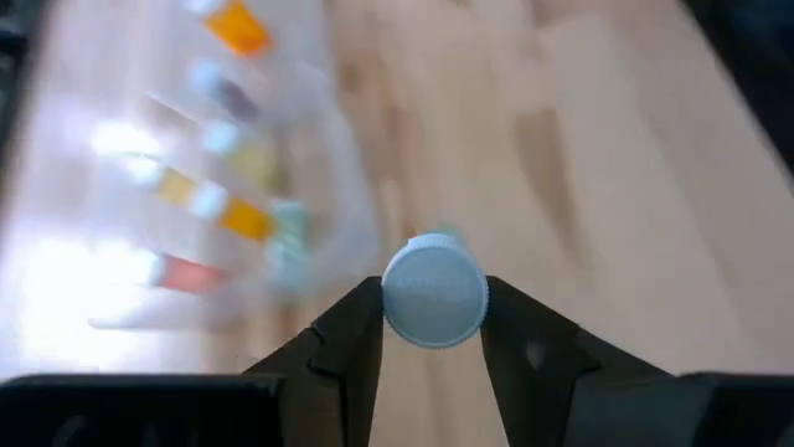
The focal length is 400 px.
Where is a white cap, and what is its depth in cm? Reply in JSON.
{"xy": [433, 289], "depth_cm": 9.5}
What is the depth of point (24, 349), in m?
0.376
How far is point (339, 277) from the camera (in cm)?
30.0
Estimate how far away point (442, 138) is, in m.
0.316
